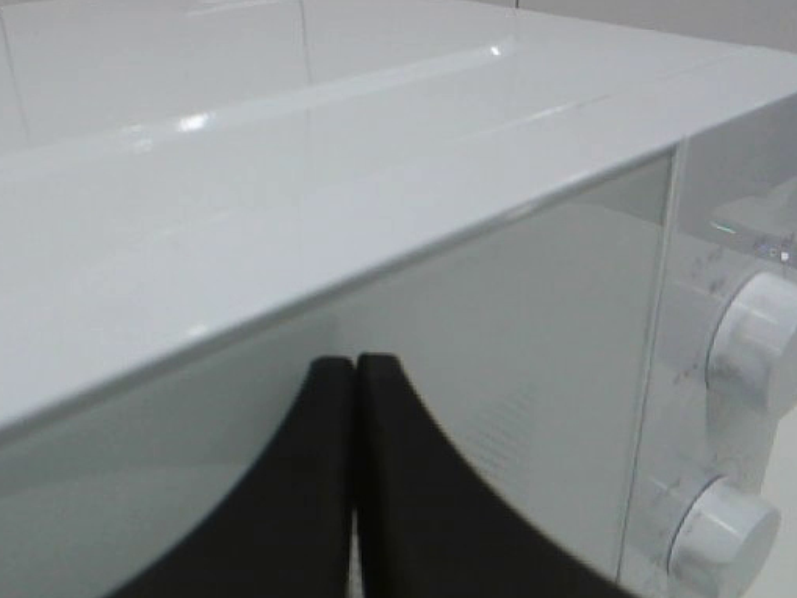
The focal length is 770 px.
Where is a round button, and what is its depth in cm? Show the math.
Pixel: (772, 334)
Endpoints: (743, 402), (795, 285)
Span in the image = √((795 - 743)² + (402 - 285)²) = 128 px
True span ≈ 3.7 cm
Distance = focal length · true span / span in the image = 770 · 3.7 / 128 = 22.3 cm
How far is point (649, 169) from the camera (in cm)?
17.0
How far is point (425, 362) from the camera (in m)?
0.137
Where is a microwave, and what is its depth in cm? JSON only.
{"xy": [558, 268], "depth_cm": 15.7}
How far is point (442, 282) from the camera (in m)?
0.134
